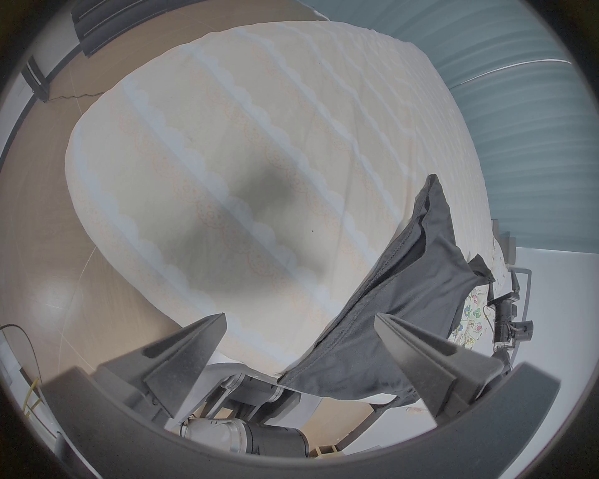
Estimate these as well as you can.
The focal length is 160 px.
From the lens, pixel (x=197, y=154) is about 109 mm away.
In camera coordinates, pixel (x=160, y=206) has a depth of 100 mm.
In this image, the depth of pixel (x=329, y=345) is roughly 159 mm.
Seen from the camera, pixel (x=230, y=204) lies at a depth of 122 mm.
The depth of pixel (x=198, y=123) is 105 mm.
